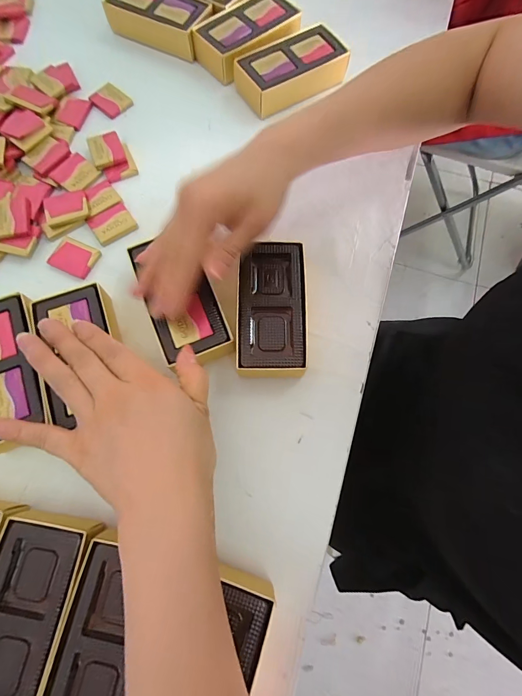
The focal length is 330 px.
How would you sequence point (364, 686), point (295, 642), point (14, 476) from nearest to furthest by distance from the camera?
point (295, 642) → point (14, 476) → point (364, 686)

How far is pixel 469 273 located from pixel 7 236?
48.68 inches

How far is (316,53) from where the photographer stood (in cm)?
36.2

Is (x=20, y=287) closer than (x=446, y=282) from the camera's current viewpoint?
Yes

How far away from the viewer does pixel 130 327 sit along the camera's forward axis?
298mm

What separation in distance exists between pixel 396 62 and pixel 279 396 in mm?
296

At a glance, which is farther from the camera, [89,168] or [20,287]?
[89,168]

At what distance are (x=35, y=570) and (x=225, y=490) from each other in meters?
0.132

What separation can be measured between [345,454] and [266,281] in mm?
157

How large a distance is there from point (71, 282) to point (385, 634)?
105.6 cm

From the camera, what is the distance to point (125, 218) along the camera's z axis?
0.324m

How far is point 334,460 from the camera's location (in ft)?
0.873

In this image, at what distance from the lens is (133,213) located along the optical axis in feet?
1.085

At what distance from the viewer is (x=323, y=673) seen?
0.807m

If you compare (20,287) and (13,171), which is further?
(13,171)

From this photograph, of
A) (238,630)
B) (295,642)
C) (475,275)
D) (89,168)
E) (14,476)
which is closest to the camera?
(238,630)

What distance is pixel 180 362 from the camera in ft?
0.791

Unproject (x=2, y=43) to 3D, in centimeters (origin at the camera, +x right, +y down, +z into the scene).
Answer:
(-30.0, -35.4, 38.8)

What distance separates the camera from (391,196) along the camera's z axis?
348 mm

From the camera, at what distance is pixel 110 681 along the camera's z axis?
0.205m

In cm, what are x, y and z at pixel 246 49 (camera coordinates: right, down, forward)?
(-1.6, -32.0, 35.8)

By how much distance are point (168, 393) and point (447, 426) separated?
275mm

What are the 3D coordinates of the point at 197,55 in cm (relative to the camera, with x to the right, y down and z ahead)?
(-7.4, -34.0, 38.9)
